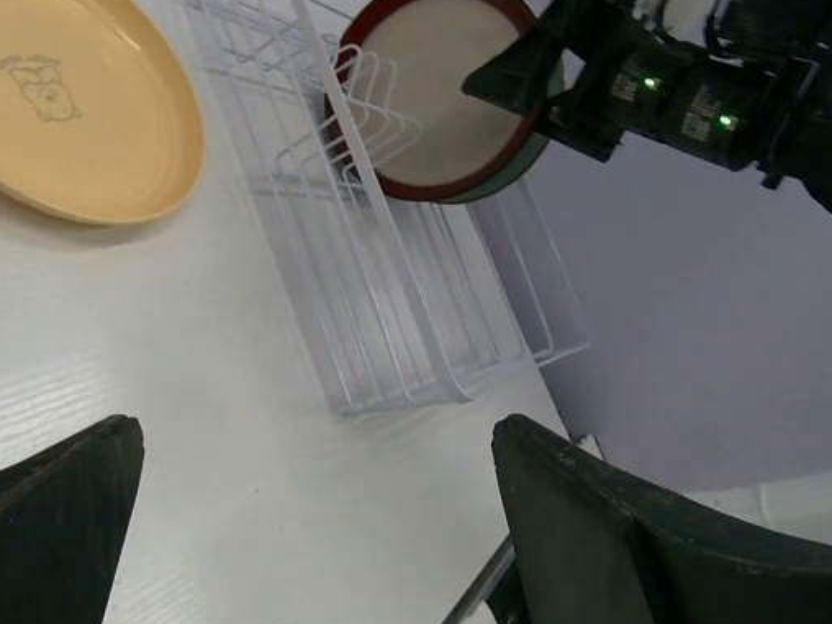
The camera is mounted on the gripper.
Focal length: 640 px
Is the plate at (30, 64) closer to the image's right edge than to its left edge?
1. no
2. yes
1. no

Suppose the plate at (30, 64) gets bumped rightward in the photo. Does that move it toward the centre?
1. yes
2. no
1. yes

